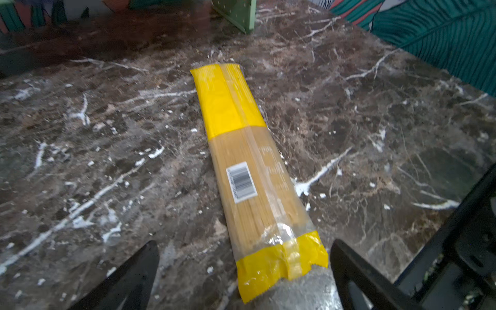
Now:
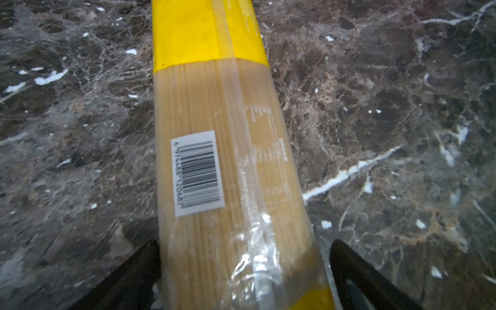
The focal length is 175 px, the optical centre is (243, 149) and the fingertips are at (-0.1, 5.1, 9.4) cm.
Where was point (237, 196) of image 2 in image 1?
[263, 190]
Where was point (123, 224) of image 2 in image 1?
[218, 217]
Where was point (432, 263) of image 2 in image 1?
[383, 202]
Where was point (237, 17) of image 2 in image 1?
[246, 104]
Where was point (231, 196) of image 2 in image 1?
[260, 190]
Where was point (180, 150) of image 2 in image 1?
[231, 173]
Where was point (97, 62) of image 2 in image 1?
[177, 139]
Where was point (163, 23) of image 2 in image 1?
[210, 114]
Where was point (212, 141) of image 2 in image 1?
[246, 166]
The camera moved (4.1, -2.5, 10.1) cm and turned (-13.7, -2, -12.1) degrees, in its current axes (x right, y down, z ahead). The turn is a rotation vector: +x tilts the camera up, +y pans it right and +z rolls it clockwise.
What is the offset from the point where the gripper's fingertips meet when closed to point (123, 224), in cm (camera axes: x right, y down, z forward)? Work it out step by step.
In image 1: (218, 217)
Lens distortion: small
With the camera's turn undone = (218, 217) rotated by (13.7, 2, 12.1) degrees = (217, 167)
Parallax in x = 217 - 123 = 94 px
Pixels from centre = 217 - 243 = -26 px
Depth = (focal length * move right - pixels from centre * move ahead) / parallax = (175 * 4.1 - (-26) * 10.1) / 94 = (717.5 - (-262.6)) / 94 = 980.1 / 94 = 10.4 cm
Right of the camera ≈ -7.1 cm
Down from the camera ≈ 4.2 cm
Offset = (right, down, depth) - fingertips = (-7.1, 4.2, 10.4) - (-0.1, 5.1, 9.4) = (-7.0, -0.9, 1.0) cm
Is that point where the fingertips would close? no
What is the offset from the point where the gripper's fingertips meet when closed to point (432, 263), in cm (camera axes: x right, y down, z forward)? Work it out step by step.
In image 1: (383, 202)
Lens distortion: small
With the camera's turn undone = (383, 202) rotated by (13.7, 2, 12.1) degrees = (375, 187)
Parallax in y = 187 - 263 = -76 px
Pixels from centre = 187 - 149 = 38 px
Depth = (focal length * move down - pixels from centre * move ahead) / parallax = (175 * (-2.5) - 38 * 10.1) / (-76) = (-437.5 - 383.8) / (-76) = -821.3 / (-76) = 10.8 cm
Right of the camera ≈ 11.7 cm
Down from the camera ≈ 6.6 cm
Offset = (right, down, depth) - fingertips = (11.7, 6.6, 10.8) - (-0.1, 5.1, 9.4) = (11.8, 1.5, 1.4) cm
Is that point where the fingertips would close? no
